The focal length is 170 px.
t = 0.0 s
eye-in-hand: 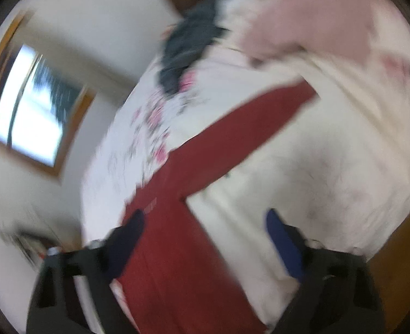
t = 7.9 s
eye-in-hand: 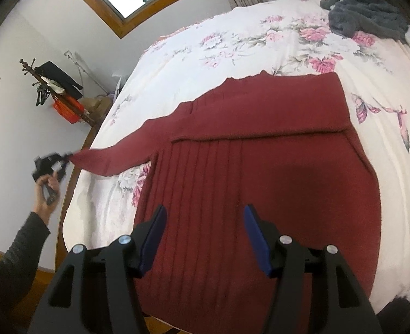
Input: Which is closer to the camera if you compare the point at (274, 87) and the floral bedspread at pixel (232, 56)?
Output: point at (274, 87)
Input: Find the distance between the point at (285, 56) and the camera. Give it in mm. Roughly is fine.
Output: 383
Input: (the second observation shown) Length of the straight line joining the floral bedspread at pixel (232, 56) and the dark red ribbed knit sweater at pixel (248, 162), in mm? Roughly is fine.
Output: 488
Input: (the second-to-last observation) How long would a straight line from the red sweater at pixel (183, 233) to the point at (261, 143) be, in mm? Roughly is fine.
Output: 261
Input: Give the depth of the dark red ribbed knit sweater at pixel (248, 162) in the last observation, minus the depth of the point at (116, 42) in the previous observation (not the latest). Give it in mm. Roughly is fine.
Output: -991
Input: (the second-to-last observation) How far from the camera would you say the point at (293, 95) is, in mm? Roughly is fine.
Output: 283
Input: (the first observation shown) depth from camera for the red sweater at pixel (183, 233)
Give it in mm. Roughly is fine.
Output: 361
